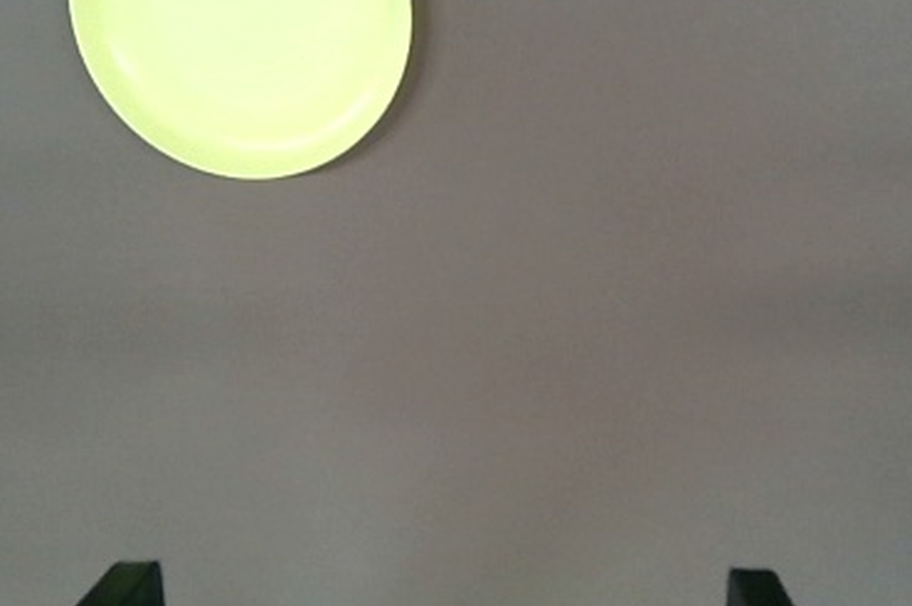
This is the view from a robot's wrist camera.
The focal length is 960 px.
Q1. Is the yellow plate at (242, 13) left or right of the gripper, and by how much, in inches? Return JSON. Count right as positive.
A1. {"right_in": -5.5}

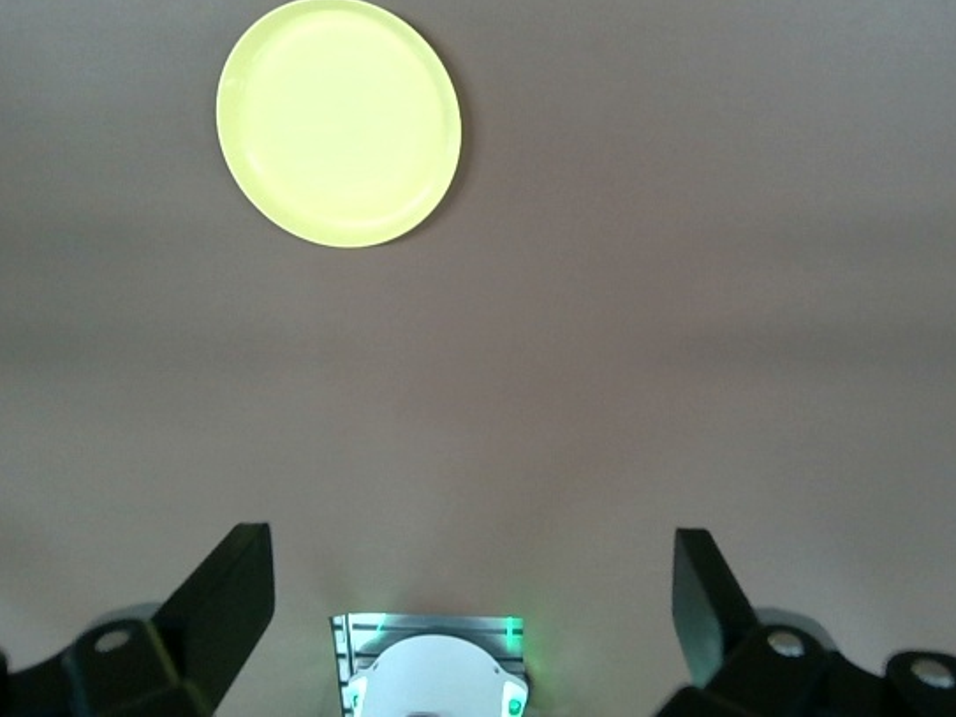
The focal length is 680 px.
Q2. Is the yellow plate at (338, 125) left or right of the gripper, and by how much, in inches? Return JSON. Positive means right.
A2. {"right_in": -5.1}

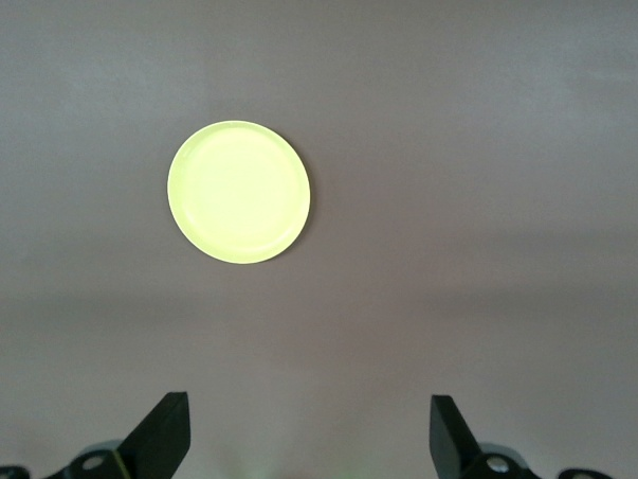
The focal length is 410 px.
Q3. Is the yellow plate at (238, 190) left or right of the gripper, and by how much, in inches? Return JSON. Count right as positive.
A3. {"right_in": -4.8}

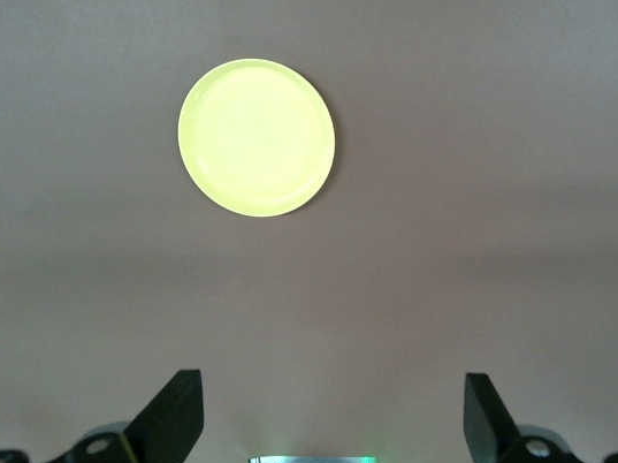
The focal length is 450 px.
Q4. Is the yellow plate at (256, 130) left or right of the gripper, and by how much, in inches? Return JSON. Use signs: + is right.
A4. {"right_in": -4.7}

